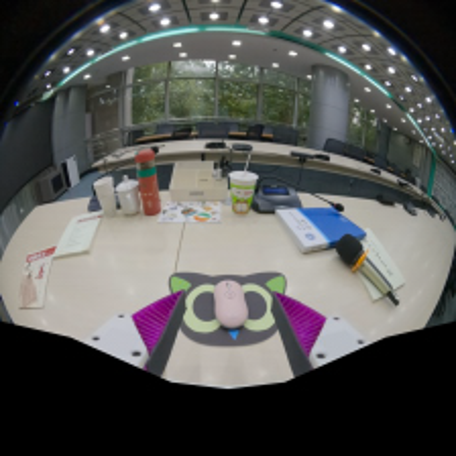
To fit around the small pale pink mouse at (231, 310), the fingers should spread 5.3 centimetres.
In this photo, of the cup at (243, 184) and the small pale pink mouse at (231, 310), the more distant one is the cup.
